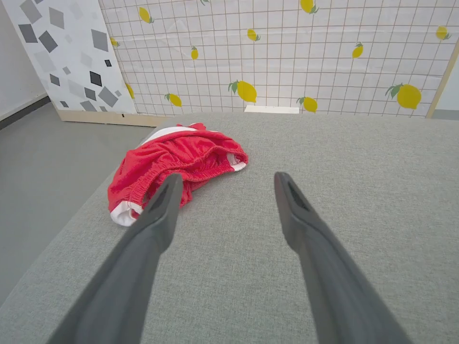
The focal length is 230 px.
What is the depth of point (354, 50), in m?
0.784
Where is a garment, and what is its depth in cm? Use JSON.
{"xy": [189, 151], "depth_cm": 31.3}
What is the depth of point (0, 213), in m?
0.905
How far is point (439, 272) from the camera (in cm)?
20.2
